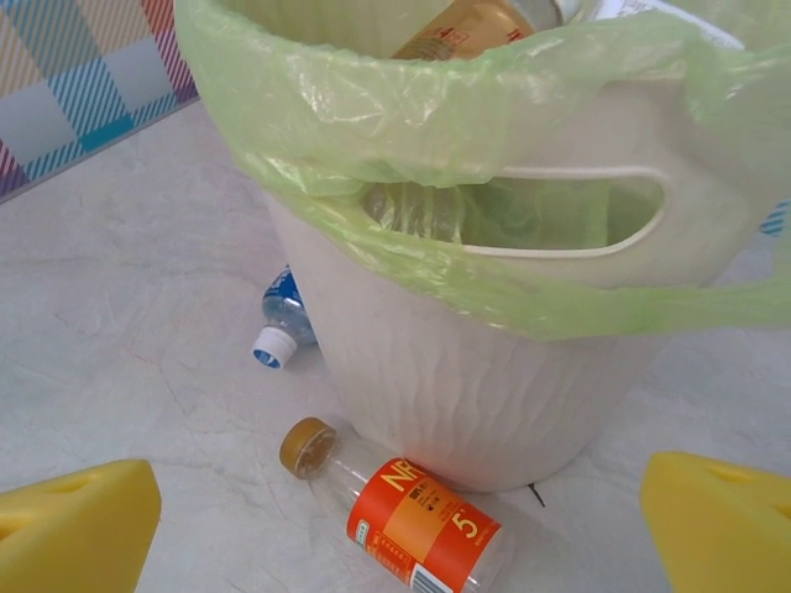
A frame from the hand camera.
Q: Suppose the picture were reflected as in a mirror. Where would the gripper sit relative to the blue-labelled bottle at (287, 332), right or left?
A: Left
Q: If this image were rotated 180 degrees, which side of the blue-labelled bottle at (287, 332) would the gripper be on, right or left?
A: Left
